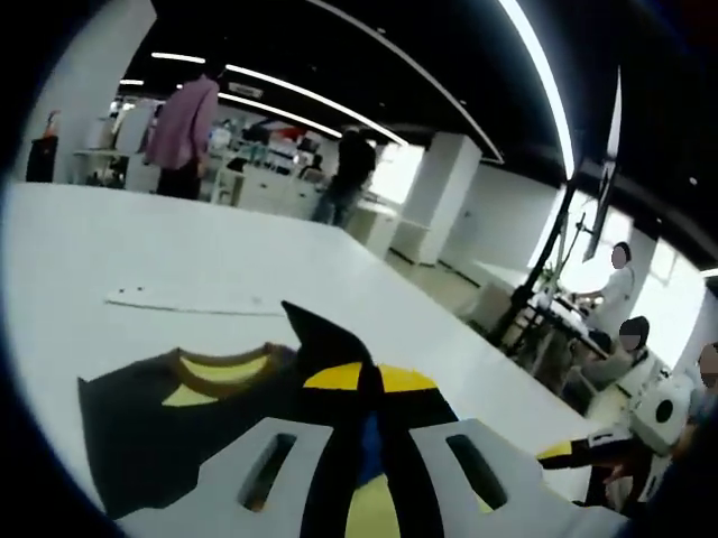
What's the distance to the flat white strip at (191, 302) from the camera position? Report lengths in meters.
0.268

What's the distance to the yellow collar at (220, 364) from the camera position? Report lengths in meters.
0.206

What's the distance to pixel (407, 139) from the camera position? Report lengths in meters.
5.030

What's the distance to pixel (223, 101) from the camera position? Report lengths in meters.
4.142

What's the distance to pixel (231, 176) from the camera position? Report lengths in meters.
1.775

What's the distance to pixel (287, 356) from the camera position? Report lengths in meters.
0.264

